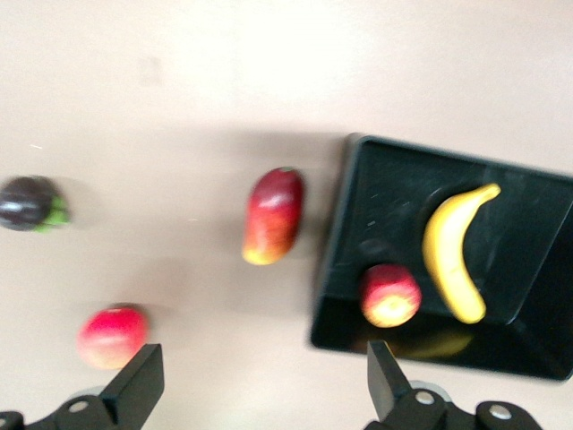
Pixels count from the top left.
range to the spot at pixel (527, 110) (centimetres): 39.0
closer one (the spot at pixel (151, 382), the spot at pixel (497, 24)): spot at pixel (151, 382)
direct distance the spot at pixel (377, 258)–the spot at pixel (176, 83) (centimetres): 32.3
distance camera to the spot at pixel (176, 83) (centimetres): 37.7
